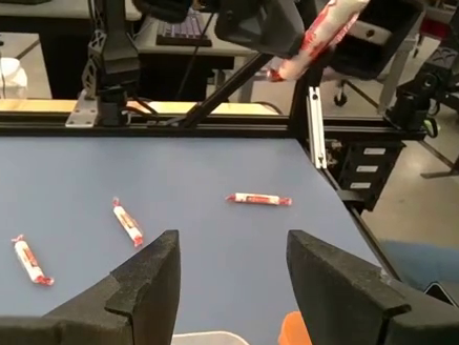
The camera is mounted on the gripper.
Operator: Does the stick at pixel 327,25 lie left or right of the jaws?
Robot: Right.
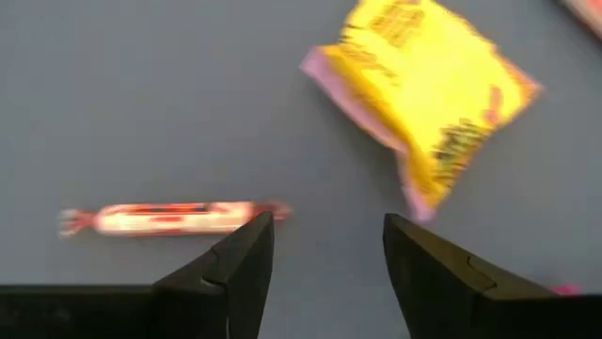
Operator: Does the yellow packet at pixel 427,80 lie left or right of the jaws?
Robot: Right.
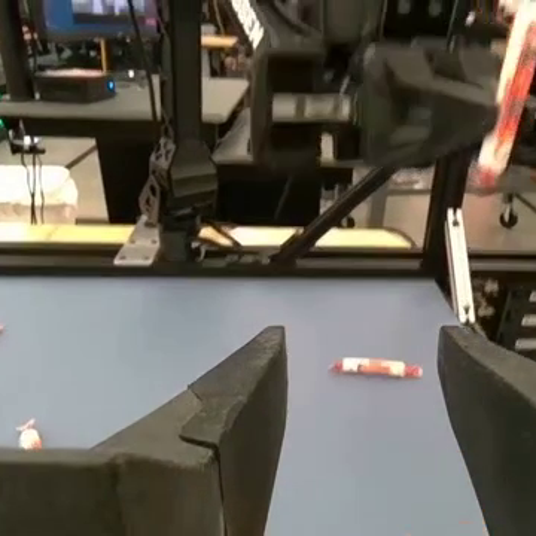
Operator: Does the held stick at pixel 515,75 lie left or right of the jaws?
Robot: Right.
